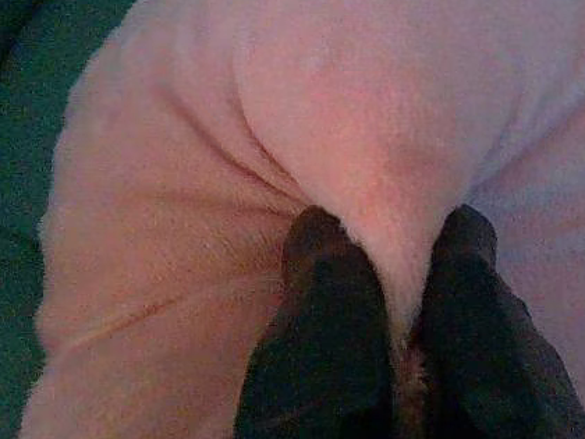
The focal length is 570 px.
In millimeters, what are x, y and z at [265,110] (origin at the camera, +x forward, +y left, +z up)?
(102, 5, 20)

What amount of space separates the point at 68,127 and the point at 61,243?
0.032m

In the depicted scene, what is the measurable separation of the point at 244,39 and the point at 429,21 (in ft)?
0.120

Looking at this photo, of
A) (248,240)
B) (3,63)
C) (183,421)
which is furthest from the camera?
(3,63)

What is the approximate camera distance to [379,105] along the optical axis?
3.24 inches

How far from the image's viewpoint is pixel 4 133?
25.6 cm

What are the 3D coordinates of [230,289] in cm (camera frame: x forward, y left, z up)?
(10.1, 1.1, -1.2)

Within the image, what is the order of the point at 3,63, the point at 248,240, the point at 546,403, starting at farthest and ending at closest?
the point at 3,63 → the point at 248,240 → the point at 546,403

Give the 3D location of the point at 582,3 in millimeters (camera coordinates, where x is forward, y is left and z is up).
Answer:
(104, -57, 42)

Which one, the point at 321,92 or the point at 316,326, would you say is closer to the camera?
the point at 316,326

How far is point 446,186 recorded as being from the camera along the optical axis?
0.249ft

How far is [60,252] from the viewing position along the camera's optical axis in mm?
123

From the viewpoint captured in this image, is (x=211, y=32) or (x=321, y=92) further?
(x=211, y=32)

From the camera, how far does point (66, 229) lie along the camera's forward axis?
0.124 metres

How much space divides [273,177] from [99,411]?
0.150 ft

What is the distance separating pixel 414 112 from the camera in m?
0.081

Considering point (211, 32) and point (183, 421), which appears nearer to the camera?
point (183, 421)

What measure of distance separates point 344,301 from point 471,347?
0.050ft

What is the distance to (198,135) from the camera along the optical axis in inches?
4.46

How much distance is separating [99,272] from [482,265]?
0.075 meters

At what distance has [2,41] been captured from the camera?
29.0cm

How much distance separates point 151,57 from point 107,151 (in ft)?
0.076

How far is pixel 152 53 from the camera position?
0.129 meters
